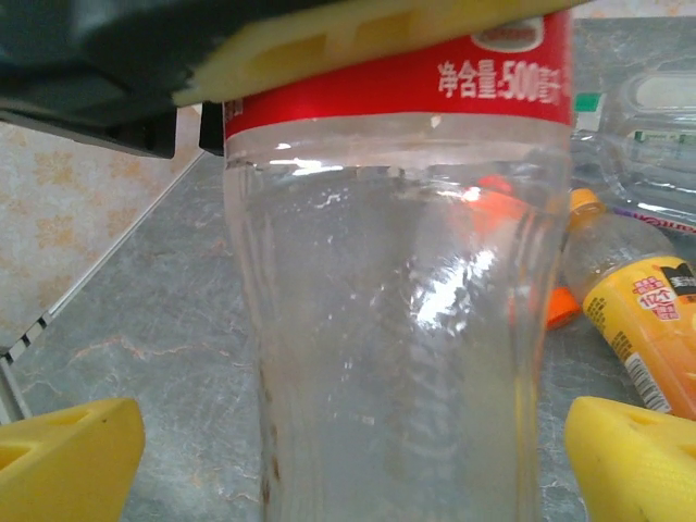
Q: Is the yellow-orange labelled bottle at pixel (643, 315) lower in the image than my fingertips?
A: no
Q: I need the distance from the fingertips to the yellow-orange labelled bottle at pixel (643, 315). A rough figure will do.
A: 21 cm
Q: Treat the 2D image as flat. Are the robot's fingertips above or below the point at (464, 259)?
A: below
